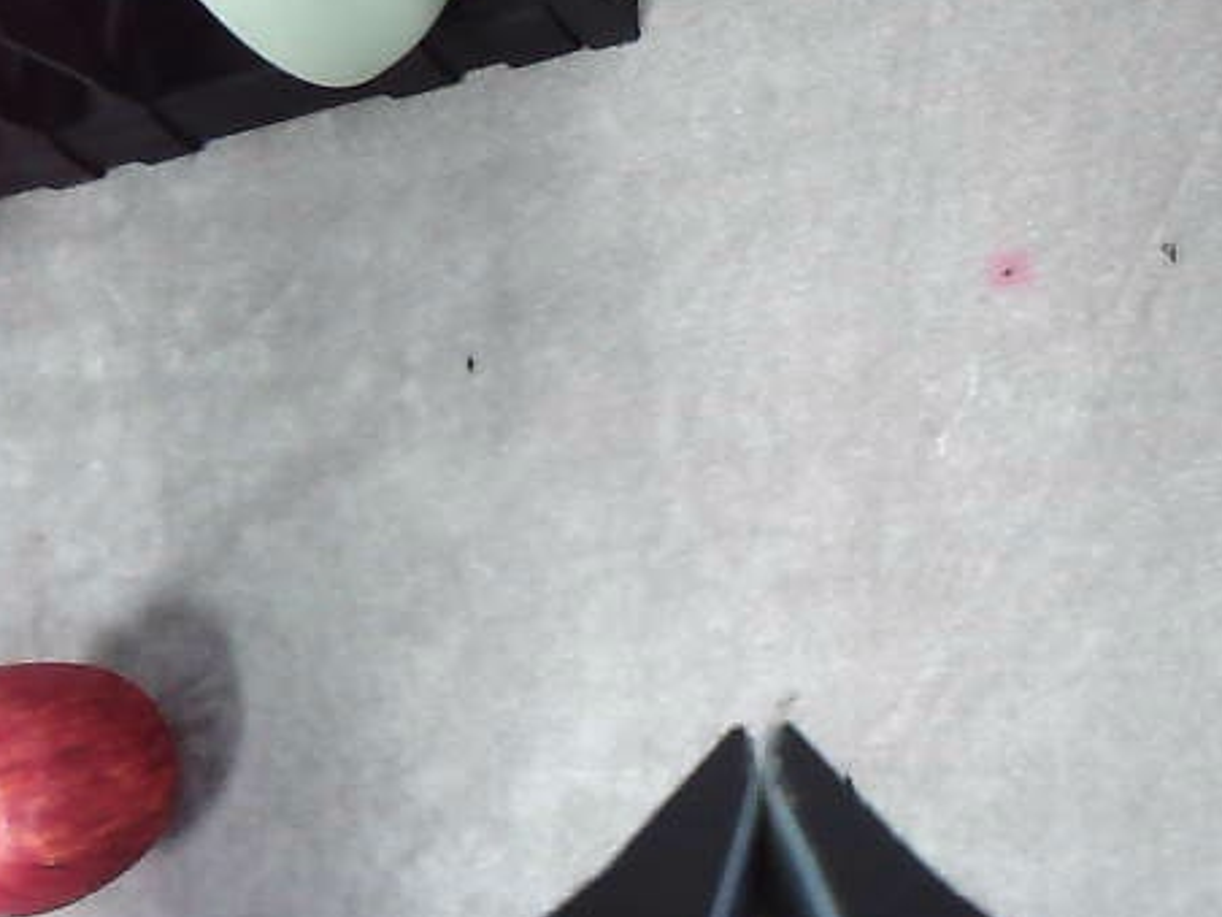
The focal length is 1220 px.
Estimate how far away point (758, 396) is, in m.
0.323
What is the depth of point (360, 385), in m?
0.375
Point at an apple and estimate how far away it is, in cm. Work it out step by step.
Position in the image: (33, 769)
Opposite edges: (31, 664), (31, 912)
Span in the image = 912 - 664 = 248 px
Real span ≈ 7.1 cm
Depth = focal length · real span / span in the image = 1220 · 7.1 / 248 = 34.9 cm
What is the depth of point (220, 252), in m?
0.402
